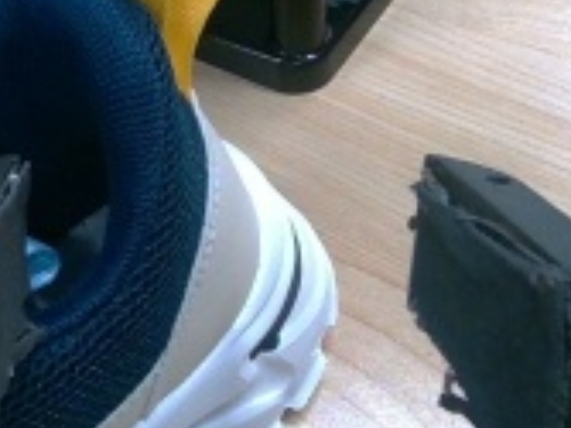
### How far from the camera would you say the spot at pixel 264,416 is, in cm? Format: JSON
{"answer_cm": 16.5}

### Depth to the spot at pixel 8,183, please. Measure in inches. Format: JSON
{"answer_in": 3.5}

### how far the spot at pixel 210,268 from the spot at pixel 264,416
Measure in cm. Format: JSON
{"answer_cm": 4.7}

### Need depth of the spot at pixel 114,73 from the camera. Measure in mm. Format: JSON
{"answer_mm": 108}

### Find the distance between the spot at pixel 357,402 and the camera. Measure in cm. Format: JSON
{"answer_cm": 18.2}

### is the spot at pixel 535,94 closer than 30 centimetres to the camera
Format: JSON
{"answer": true}

